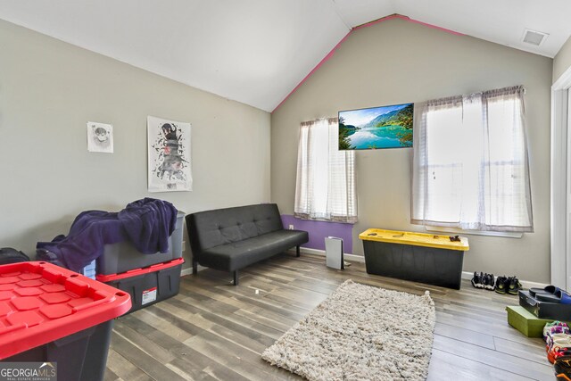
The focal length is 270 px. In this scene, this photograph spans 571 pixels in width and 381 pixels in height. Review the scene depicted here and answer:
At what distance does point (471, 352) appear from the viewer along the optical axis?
182 centimetres

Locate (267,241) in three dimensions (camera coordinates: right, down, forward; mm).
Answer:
(-240, 667, 3502)

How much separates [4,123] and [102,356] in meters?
2.17

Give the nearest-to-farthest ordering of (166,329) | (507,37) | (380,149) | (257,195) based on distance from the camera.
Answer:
(166,329)
(507,37)
(380,149)
(257,195)

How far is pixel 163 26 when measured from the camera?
251 centimetres

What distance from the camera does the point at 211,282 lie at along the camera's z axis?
3.08 meters

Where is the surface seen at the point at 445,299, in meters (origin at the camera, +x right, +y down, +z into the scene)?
(1.57, 1.07, 2.62)

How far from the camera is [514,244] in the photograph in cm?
291

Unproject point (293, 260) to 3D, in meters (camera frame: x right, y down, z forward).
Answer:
(0.11, 1.04, 3.94)

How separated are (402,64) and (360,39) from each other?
74cm

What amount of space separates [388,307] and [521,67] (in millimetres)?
2872

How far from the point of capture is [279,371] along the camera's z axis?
64.4 inches

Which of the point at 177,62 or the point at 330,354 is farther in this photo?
the point at 177,62

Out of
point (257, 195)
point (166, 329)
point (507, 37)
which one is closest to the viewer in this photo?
point (166, 329)

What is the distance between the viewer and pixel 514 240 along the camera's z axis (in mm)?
2906

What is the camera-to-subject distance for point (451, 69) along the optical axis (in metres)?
3.19

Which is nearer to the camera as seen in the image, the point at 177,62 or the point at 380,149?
the point at 177,62

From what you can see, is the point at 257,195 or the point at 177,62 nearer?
the point at 177,62

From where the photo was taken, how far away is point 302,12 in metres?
3.09

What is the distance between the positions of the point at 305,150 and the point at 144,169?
2313 millimetres

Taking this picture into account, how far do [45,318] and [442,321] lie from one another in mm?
2560

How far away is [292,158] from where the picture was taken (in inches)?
176

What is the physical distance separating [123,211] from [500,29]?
397 centimetres
